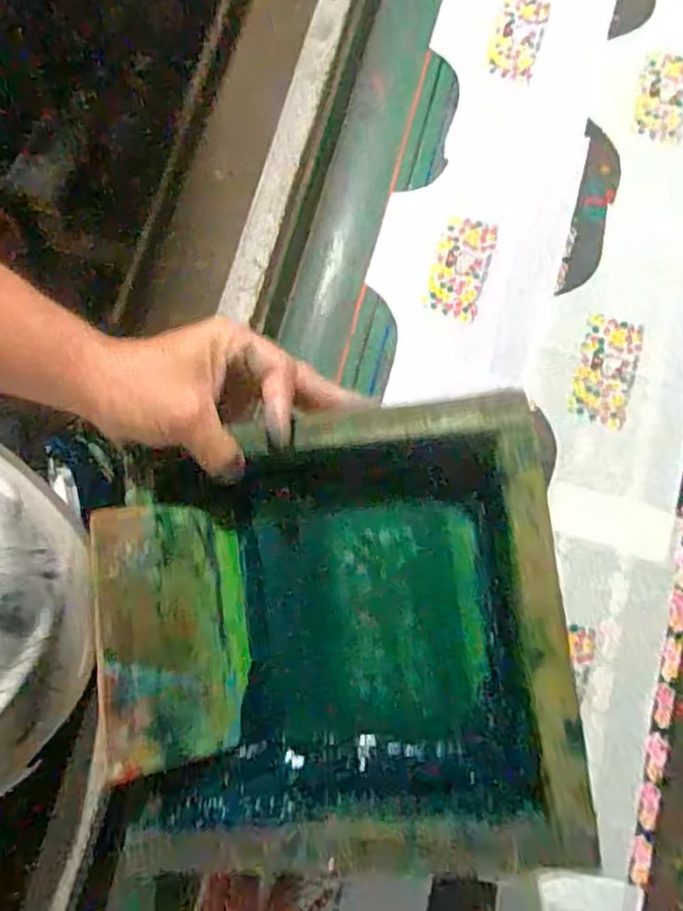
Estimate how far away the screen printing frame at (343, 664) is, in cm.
36.4
